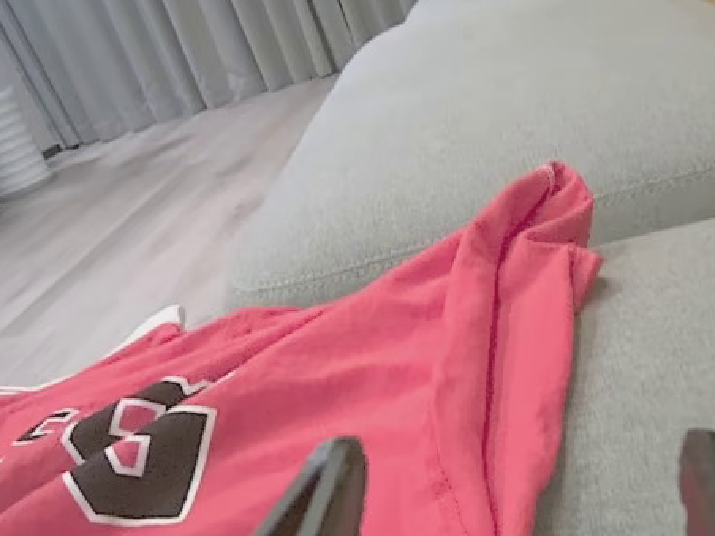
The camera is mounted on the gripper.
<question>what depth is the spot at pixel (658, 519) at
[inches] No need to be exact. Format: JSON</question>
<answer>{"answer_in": 7}</answer>
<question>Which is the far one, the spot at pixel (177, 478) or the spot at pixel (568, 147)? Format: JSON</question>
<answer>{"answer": "spot at pixel (568, 147)"}</answer>
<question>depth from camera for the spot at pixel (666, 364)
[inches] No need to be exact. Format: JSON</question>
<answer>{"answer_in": 10}</answer>
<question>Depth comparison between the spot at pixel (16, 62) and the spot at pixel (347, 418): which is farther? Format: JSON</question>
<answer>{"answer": "spot at pixel (16, 62)"}</answer>
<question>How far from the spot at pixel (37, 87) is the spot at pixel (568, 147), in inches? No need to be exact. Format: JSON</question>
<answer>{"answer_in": 154}</answer>
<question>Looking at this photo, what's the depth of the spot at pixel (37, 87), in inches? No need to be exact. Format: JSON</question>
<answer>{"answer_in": 161}</answer>
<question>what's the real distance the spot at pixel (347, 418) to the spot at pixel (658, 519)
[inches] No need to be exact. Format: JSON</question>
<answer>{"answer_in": 5}</answer>
